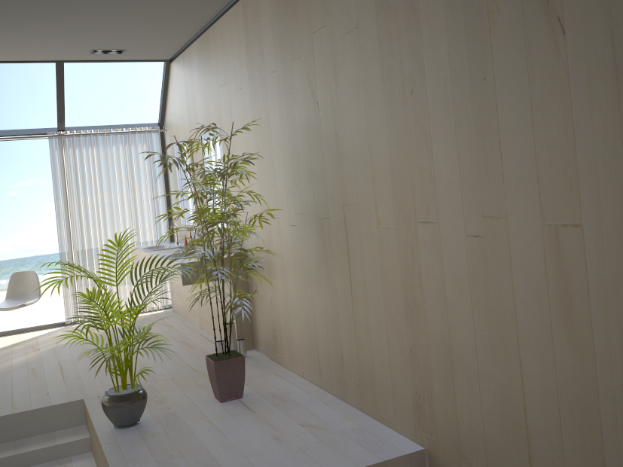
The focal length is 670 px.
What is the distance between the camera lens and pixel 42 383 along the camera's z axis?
16.7 feet

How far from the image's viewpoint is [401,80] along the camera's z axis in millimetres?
3038

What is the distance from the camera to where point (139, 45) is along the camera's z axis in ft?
20.5

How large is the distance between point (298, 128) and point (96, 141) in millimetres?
3900

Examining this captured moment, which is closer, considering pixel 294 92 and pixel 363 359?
pixel 363 359

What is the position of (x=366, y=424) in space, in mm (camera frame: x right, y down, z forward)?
(293, 1012, 3631)

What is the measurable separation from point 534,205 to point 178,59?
515 centimetres

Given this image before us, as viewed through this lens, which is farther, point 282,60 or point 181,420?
point 282,60

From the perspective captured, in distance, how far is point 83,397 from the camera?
463 centimetres

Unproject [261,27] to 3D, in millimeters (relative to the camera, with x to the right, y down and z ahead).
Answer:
(-346, -1433, 4552)

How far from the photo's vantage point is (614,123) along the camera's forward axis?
2006 mm

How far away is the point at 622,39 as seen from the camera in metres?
1.94

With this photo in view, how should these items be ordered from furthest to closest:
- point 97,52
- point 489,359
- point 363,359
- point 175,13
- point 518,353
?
point 97,52 > point 175,13 > point 363,359 > point 489,359 > point 518,353

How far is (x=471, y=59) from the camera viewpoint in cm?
257

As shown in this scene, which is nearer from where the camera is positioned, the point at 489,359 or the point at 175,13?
the point at 489,359

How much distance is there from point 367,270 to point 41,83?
15.3m

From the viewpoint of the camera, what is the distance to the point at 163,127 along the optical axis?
7.69 meters

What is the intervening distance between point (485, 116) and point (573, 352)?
92 cm

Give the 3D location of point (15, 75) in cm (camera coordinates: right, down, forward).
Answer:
(-733, -391, 1634)

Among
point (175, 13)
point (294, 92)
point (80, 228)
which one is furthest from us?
point (80, 228)

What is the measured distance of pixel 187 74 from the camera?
21.2ft

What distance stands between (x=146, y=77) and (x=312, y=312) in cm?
1428

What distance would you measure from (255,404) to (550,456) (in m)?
2.08
